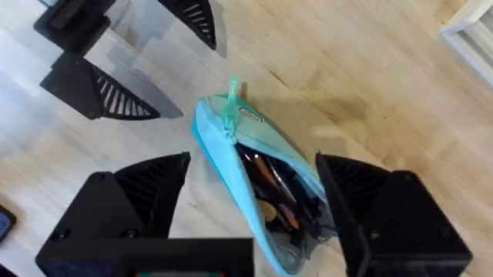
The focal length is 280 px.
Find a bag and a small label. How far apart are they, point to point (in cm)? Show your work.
Bag: at (267, 175), depth ≈ 34.6 cm
Small label: at (257, 119), depth ≈ 33.7 cm
Gap across the image ≈ 7.0 cm
Depth gap = 34.6 - 33.7 = 0.9 cm
Distance = √(gap across the image² + depth gap²) = √(7.0² + 0.9²) = 7.1 cm
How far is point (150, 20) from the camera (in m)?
0.37
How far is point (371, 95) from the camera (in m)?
0.38
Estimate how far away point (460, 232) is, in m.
0.40
